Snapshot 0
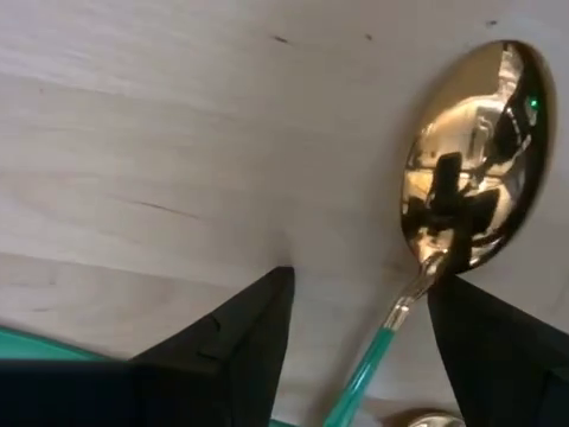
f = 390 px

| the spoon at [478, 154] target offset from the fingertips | right by 2.2cm, up by 3.9cm and back by 1.4cm |
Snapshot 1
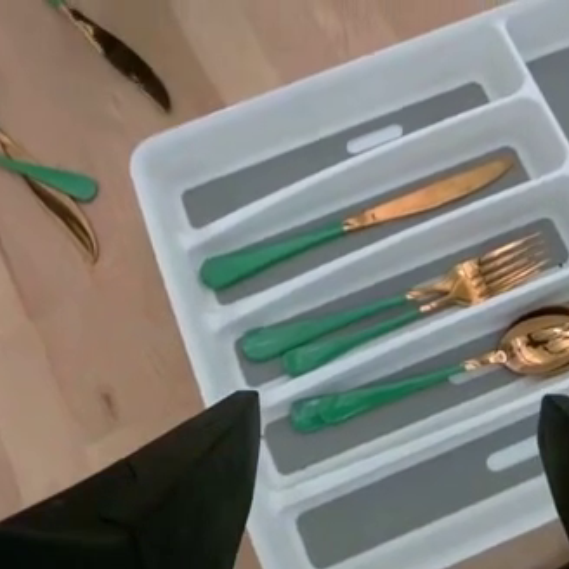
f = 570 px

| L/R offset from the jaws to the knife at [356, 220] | left by 0.7cm |
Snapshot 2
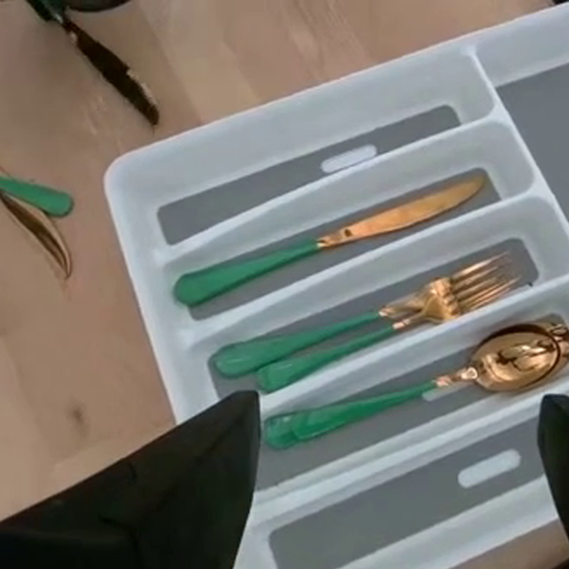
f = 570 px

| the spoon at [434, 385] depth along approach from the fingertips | 22.7cm |
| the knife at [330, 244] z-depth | 38.9cm |
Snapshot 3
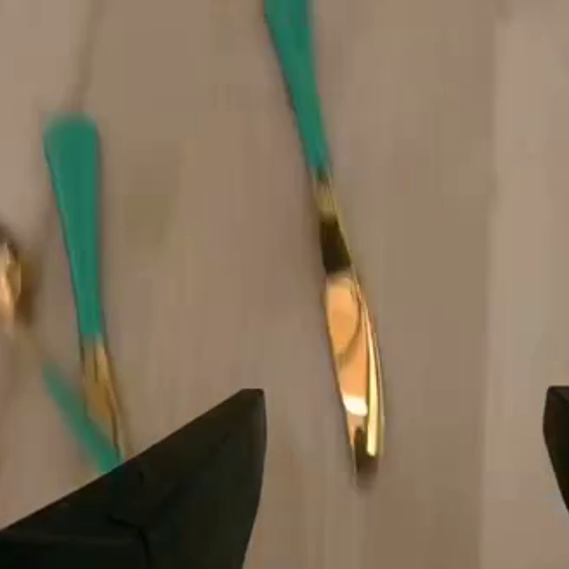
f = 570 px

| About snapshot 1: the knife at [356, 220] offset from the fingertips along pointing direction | 28.7cm |
